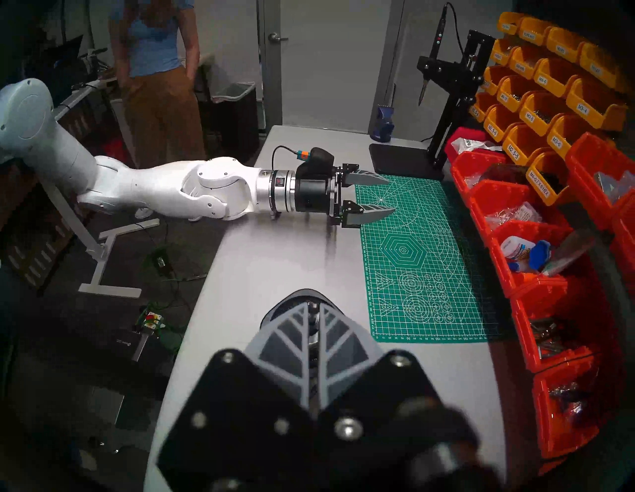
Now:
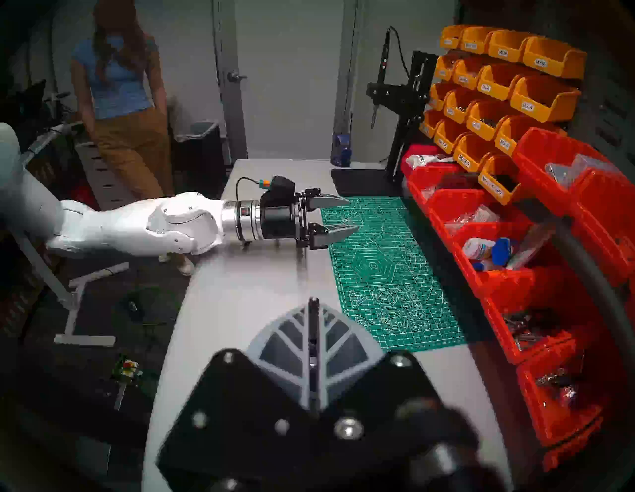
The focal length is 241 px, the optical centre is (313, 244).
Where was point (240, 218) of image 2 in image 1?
[275, 188]
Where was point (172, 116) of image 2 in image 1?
[209, 76]
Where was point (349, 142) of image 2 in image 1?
[391, 116]
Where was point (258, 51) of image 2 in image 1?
[302, 14]
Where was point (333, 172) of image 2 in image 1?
[372, 147]
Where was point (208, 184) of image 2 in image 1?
[241, 149]
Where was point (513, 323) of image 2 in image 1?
[537, 330]
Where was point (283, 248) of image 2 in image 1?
[314, 221]
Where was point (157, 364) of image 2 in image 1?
[180, 319]
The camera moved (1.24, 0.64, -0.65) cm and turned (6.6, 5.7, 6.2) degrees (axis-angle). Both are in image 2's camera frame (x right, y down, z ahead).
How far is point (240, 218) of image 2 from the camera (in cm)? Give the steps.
Match in image 1: (275, 188)
Lens distortion: small
Without the rotation = (275, 188) rotated by (-6.6, -5.7, -6.2) degrees = (247, 221)
Shift in x = 247 - 240 = 7 px, too small to triangulate
Depth ≈ 40.3 cm
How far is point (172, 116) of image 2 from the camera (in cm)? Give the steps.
Match in image 1: (209, 76)
Lens distortion: too large to triangulate
Depth ≈ 202.8 cm
